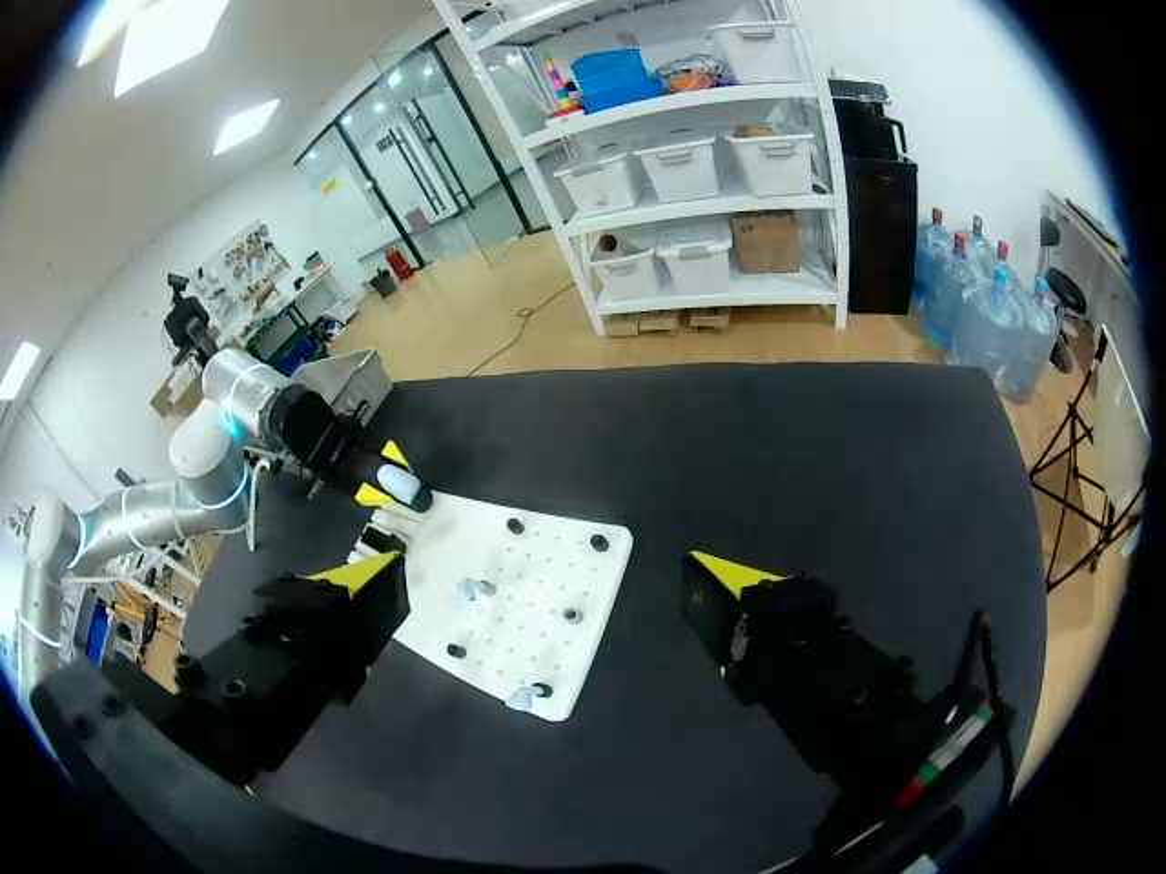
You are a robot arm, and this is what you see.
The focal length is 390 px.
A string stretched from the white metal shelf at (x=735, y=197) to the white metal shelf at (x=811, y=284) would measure 51.6 cm.
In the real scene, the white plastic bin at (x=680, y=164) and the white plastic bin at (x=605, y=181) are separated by 29.7 cm, point to point.
